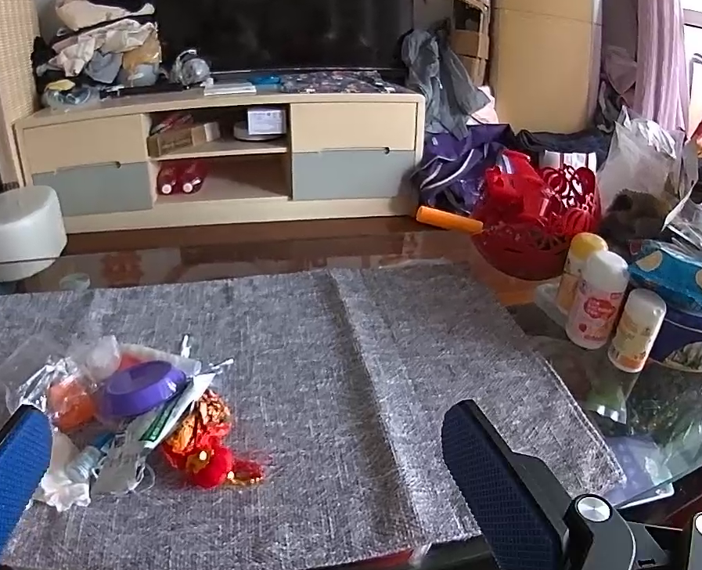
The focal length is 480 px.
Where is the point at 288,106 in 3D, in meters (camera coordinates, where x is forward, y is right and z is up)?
(1.562, -0.197, 0.611)

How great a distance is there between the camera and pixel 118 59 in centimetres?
154.7

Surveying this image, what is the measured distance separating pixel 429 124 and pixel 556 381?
4.838 feet

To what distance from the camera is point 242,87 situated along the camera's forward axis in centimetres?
160.6

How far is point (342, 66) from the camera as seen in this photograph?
1.885 m

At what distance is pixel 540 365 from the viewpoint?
0.493 m

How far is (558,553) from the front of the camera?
0.066 meters

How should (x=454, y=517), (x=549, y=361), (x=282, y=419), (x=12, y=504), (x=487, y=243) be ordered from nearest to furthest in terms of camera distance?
(x=12, y=504) < (x=454, y=517) < (x=282, y=419) < (x=549, y=361) < (x=487, y=243)

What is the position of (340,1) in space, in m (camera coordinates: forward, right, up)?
(1.758, 0.012, 1.163)

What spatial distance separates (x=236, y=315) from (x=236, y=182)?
4.422 ft

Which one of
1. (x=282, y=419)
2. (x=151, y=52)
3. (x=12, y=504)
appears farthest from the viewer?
(x=151, y=52)

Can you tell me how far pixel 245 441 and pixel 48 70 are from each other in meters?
1.815

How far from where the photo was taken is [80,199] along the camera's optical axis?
152.7cm

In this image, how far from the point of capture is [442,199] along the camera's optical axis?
1.708 metres

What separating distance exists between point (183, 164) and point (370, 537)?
1672 mm

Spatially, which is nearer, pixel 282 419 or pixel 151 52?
pixel 282 419

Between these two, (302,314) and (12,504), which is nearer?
(12,504)

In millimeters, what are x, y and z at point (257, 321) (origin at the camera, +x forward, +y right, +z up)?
(534, -104, -41)

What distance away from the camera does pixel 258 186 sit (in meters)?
1.765

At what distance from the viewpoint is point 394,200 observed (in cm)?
179.9

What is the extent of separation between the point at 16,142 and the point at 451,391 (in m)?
1.672

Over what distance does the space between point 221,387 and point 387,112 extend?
140.2 cm
